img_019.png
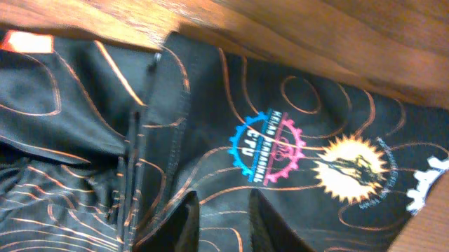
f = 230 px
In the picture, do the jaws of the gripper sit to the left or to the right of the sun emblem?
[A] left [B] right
A
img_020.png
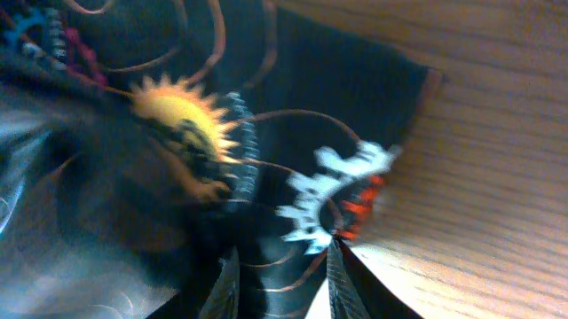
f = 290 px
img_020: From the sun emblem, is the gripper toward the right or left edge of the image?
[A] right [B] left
A
